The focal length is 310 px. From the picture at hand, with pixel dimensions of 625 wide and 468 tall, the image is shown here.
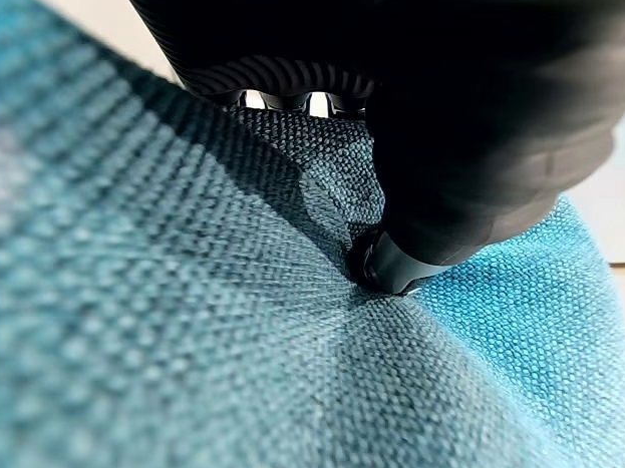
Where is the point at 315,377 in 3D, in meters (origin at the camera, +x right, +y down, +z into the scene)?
(0.001, 0.033, 0.071)

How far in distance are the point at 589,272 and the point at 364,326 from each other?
9.0 cm

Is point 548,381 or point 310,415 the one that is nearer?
point 310,415

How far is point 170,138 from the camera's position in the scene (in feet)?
0.230

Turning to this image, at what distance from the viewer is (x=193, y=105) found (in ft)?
0.274

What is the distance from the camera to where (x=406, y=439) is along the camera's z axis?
2.65 inches

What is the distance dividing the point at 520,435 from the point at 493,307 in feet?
0.123

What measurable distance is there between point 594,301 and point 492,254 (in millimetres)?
37

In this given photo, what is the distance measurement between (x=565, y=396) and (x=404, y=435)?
2.29 inches

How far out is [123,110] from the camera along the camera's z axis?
6.1 cm

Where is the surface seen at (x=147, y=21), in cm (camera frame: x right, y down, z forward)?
(-3.8, -5.0, 7.8)

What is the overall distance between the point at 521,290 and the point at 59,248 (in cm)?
12.4

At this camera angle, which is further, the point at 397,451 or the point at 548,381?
the point at 548,381

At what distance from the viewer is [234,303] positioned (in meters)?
0.064

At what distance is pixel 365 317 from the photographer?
0.277 ft

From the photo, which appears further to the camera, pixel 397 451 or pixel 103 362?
pixel 397 451

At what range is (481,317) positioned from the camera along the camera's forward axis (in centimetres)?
10.1

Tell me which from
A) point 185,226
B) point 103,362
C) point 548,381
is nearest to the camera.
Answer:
point 103,362

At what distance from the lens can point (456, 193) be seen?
0.200 ft

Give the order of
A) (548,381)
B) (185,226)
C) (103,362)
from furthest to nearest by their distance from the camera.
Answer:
(548,381)
(185,226)
(103,362)

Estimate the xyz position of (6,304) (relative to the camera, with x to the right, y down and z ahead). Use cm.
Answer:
(-3.8, 0.9, 3.8)

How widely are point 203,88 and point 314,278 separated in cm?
6.5

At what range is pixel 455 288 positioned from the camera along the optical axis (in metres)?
0.108
